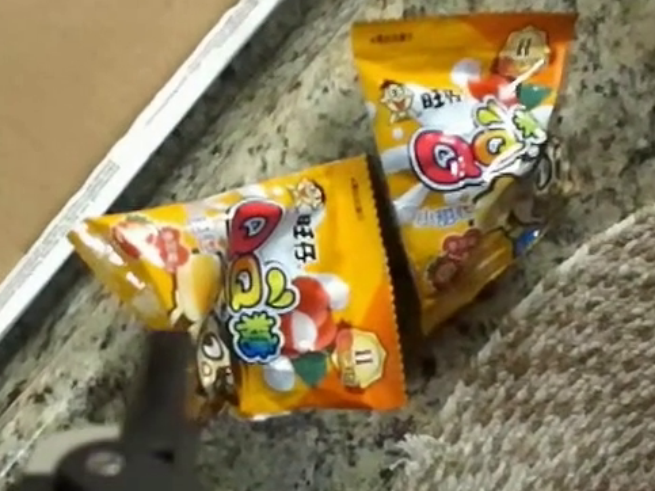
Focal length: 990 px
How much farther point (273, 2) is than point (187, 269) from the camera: 10.3 cm.
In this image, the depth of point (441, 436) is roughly 40.5 cm.
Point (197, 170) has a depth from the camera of 39.8 cm.
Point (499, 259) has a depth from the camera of 38.8 cm.
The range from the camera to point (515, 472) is 42.6 cm.
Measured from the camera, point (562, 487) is 43.9 cm away.
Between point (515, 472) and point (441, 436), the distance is 4.5 cm.
